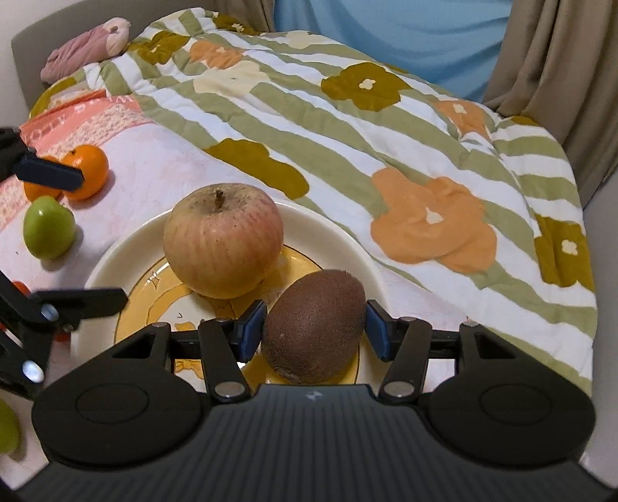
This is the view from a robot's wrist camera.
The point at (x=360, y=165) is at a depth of 55.2 centimeters.
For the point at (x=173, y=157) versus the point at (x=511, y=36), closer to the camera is the point at (x=173, y=157).
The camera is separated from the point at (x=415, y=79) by 92.2 centimeters.
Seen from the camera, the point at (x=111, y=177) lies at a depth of 24.9 centimeters.
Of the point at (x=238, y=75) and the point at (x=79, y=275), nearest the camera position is the point at (x=79, y=275).
